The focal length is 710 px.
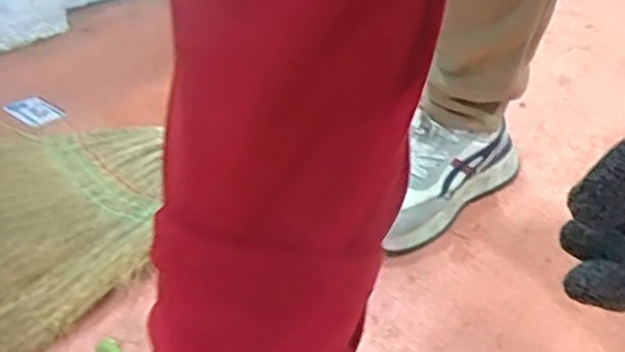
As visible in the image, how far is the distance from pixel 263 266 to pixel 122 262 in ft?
1.863

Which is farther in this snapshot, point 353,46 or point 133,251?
point 133,251

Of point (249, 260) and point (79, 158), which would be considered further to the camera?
point (79, 158)

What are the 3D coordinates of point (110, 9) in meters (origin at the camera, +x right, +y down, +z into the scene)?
(-0.458, -0.386, 1.724)

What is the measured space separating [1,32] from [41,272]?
874 mm

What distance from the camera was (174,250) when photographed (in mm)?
253

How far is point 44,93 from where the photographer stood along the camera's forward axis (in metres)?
1.280

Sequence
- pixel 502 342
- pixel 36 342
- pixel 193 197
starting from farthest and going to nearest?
pixel 36 342 → pixel 502 342 → pixel 193 197

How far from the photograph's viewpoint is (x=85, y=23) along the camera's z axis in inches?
65.17

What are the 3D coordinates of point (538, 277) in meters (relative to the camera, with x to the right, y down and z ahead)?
(0.229, 0.103, 0.691)

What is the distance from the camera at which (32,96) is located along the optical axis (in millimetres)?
1268

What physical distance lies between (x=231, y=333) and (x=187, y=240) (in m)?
0.037

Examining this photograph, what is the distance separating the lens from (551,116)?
3.204ft

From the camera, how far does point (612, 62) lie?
3.620 ft

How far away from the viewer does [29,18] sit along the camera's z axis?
5.087 feet

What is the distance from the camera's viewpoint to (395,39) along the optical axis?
222mm

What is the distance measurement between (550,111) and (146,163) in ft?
1.835

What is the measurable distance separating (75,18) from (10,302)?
1.043 meters

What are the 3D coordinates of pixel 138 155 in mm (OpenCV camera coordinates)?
(-222, -28, 967)

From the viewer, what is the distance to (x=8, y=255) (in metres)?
0.827

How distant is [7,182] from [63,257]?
199 mm

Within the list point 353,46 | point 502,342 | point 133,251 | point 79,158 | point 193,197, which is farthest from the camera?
point 79,158

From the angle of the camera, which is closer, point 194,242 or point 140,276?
point 194,242
